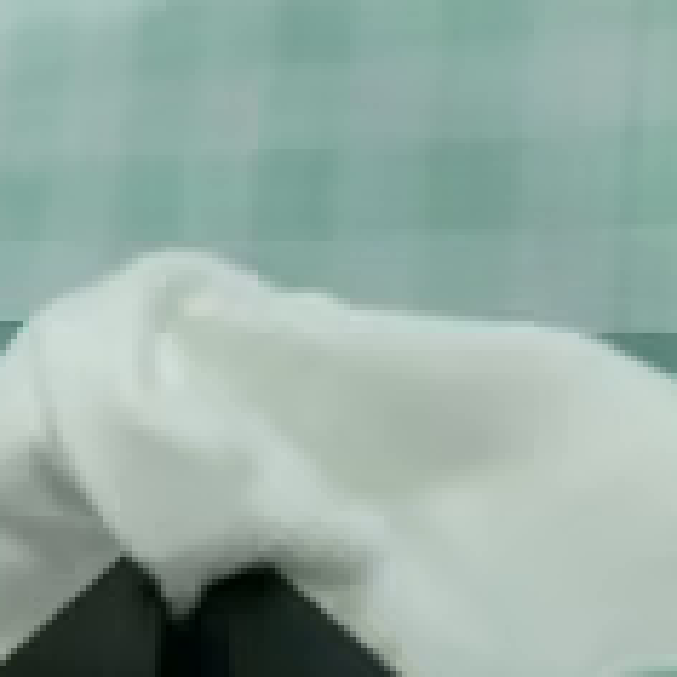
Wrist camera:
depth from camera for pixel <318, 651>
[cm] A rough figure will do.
The distance from the camera to pixel <318, 651> is 15 cm.

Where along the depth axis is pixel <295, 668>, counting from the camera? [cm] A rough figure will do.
From the lens, pixel <295, 668> is about 14 cm away.

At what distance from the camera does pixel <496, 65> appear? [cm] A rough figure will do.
Pixel <496, 65> lies at roughly 54 cm from the camera.

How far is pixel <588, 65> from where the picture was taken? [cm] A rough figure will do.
From where the picture was taken, pixel <588, 65> is about 52 cm away.

